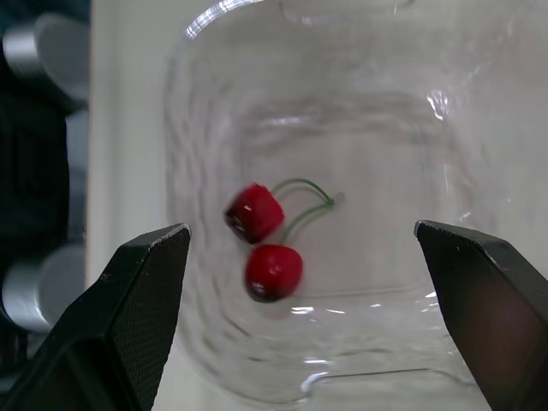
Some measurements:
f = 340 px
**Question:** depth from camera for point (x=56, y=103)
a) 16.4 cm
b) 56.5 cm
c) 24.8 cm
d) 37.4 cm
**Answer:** c)

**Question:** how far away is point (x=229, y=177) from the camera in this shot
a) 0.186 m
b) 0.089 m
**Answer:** a)

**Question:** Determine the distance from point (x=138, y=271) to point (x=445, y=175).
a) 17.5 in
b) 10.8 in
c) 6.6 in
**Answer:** c)

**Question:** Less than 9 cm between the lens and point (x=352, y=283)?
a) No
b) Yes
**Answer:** a)

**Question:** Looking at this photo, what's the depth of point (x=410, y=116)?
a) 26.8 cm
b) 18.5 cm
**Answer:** b)

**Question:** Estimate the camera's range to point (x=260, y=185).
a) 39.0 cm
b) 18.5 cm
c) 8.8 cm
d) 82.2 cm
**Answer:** b)

